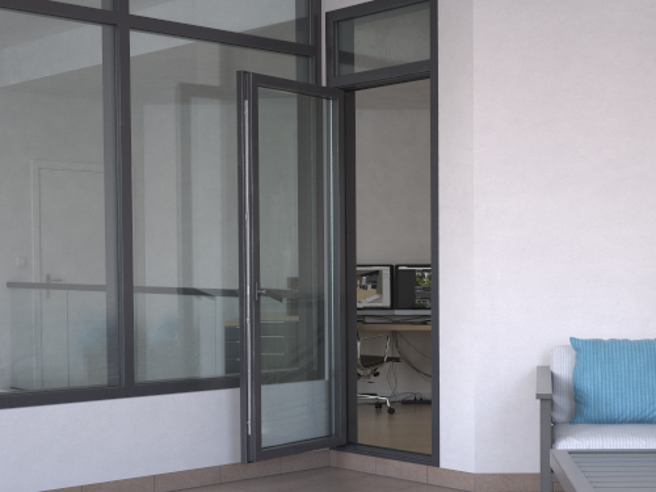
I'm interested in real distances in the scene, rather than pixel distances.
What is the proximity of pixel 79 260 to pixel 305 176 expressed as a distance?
4.35 ft

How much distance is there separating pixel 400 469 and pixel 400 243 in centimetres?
465

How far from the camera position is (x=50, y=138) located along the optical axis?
573 centimetres

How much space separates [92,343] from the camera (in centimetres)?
583

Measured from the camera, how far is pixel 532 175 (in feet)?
19.1

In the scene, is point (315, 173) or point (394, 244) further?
point (394, 244)

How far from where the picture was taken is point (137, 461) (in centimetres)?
590

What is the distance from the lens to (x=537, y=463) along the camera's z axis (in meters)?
5.78

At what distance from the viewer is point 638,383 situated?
5.25 metres

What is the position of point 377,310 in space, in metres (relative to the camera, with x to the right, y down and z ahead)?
(0.45, 0.58, 10.56)

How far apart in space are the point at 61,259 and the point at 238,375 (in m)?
1.20

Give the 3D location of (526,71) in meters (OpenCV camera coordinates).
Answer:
(1.00, -0.87, 5.82)

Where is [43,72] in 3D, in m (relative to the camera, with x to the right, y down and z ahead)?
(-1.33, -0.81, 5.72)

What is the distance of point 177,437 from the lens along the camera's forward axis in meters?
6.06

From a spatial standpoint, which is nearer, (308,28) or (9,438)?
(9,438)

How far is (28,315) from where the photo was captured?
5.63 meters

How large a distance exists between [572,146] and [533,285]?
0.73 metres

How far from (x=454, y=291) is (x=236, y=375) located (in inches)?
51.6

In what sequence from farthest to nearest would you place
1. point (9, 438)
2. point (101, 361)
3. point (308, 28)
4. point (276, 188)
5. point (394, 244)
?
point (394, 244)
point (308, 28)
point (276, 188)
point (101, 361)
point (9, 438)

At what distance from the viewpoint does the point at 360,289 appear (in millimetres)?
10583

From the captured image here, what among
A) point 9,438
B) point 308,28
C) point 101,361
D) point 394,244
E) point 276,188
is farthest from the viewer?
point 394,244

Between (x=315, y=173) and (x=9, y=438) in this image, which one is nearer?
(x=9, y=438)

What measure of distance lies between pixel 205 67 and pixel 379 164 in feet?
15.0
